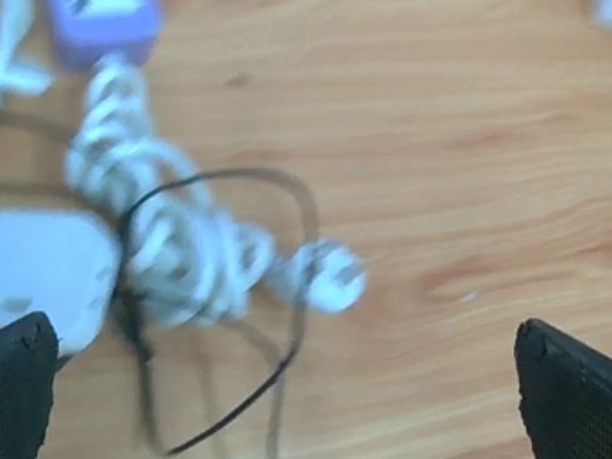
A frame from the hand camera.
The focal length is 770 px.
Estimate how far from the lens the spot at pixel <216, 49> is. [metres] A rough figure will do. Around 0.41 metres.
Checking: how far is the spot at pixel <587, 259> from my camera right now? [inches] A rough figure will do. Roughly 18 inches from the viewpoint.
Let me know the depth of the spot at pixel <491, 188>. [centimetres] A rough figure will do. About 45 centimetres from the camera.
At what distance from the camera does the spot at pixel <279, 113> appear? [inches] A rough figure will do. It's roughly 16 inches from the lens.
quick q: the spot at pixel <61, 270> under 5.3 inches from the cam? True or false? false
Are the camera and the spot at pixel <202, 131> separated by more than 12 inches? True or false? true
